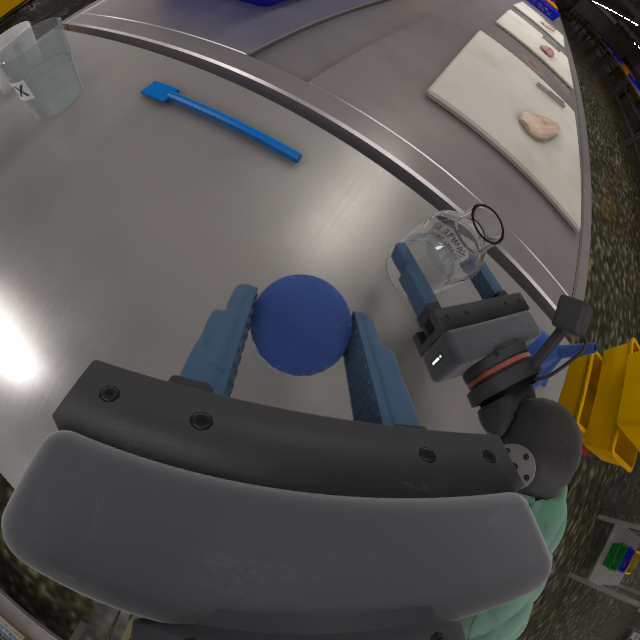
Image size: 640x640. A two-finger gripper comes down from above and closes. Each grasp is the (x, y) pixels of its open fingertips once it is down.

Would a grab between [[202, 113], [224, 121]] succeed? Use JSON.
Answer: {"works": false, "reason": "too_narrow"}

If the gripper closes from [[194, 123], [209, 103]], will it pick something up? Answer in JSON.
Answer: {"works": true}

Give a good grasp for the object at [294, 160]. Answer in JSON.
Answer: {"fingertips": [[205, 124], [222, 110]]}

